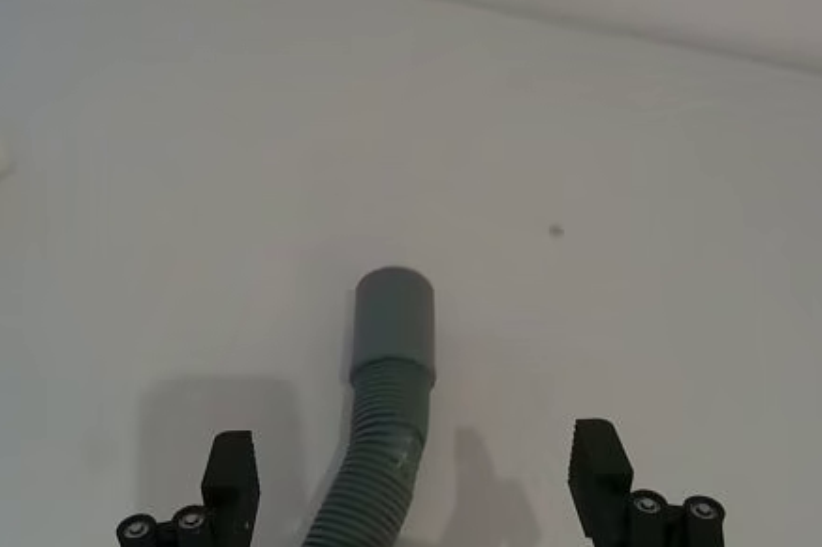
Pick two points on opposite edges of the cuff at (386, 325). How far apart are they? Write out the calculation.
True span ≈ 2.6 cm
Edges: (354, 325), (433, 325)
Apparent span = 433 − 354 = 79 px
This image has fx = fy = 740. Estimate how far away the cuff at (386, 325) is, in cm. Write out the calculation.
Depth = focal length × true span ÷ apparent span = 740 × 2.6 ÷ 79 = 24.4 cm
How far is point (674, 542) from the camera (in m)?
0.147
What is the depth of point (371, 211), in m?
0.312
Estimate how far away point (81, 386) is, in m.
0.258
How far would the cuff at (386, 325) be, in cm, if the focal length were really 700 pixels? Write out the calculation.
Depth = focal length × true span ÷ apparent span = 700 × 2.6 ÷ 79 = 23.0 cm
